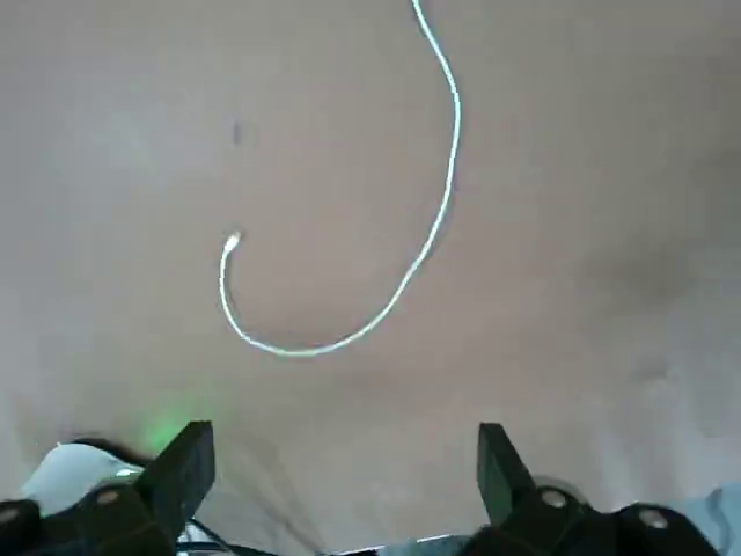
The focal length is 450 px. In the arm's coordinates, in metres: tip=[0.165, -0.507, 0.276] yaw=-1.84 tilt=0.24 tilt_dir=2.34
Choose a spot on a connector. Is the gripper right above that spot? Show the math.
Connector: pixel (233, 240)
Spot straight below the gripper: (405, 239)
Gap right in the image: about -0.172 m
Gap up in the image: about -0.004 m
Image right, in the arm's axes = (cos(yaw), sin(yaw)) = (cos(-1.84), sin(-1.84)) = (-0.266, -0.964)
Image up, in the arm's axes = (-sin(yaw), cos(yaw)) = (0.964, -0.266)
Move = gap right * image right + gap up * image up = -0.172 * (-0.266, -0.964) + (-0.004) * (0.964, -0.266) = (0.042, 0.167) m
Goal = tip + move = (0.165, -0.507) + (0.042, 0.167) = (0.207, -0.340) m
Distance to move = sqrt(0.042^2 + 0.167^2) = 0.172 m
Lined up (within 0.02 m)? 0.172 >= 0.02, so no
